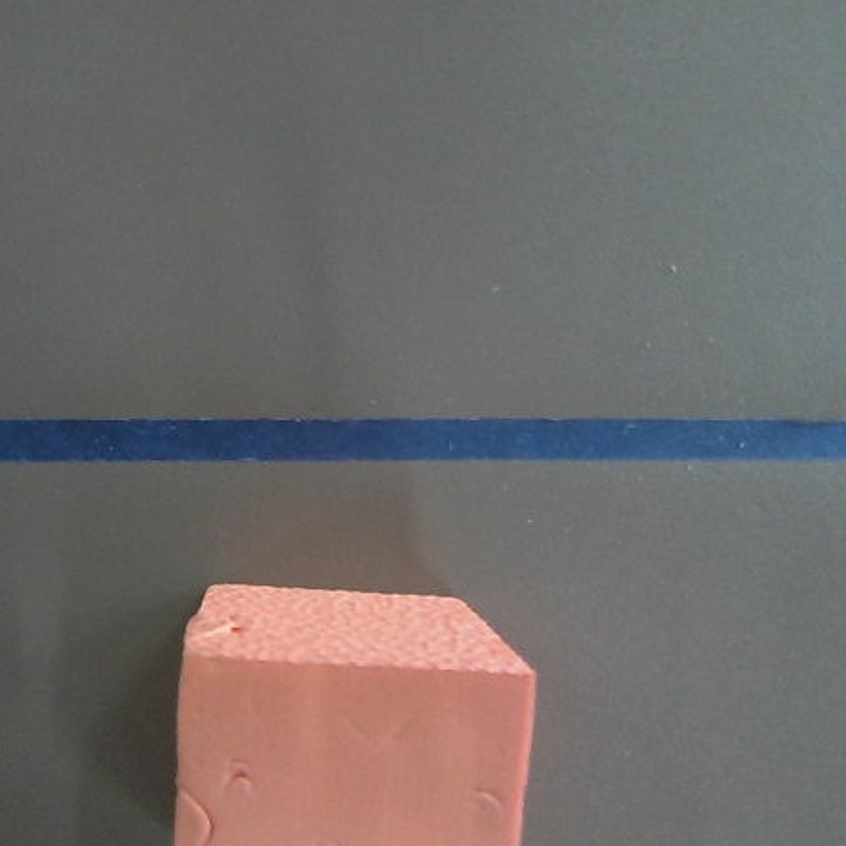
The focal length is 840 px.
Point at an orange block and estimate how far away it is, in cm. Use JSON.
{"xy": [352, 717], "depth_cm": 13.7}
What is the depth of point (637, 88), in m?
0.20
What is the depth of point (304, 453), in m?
0.20
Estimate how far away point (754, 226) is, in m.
0.20
